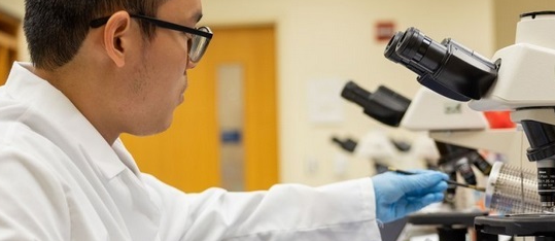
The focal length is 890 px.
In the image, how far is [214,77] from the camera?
21.0 feet

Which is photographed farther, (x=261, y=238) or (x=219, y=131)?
(x=219, y=131)

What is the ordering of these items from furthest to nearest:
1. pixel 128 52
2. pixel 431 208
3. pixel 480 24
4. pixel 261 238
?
pixel 480 24
pixel 431 208
pixel 261 238
pixel 128 52

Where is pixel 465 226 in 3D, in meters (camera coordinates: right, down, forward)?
(0.49, 0.28, 2.37)

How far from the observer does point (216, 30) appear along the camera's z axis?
20.9 ft

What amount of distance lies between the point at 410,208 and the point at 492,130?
21.4 inches

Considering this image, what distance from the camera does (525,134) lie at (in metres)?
1.37

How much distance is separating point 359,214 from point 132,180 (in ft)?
1.80

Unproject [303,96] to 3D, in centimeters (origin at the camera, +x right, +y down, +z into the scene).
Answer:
(18, -17, 623)

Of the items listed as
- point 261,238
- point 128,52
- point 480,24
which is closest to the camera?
point 128,52

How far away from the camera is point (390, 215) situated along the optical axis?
180cm

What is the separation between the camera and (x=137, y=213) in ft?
4.44

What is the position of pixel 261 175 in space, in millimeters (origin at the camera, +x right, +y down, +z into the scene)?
(-119, 396, 6383)

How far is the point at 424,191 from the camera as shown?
5.80 ft

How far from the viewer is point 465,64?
1301mm

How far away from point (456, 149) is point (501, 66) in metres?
1.16

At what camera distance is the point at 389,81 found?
20.2 ft

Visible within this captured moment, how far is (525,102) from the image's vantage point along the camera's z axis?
4.22 ft

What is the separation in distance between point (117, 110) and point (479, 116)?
3.80 ft

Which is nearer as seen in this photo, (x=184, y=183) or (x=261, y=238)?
(x=261, y=238)

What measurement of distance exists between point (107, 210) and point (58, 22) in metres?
0.28

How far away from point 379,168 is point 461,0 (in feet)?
7.04

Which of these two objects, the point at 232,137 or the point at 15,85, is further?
the point at 232,137
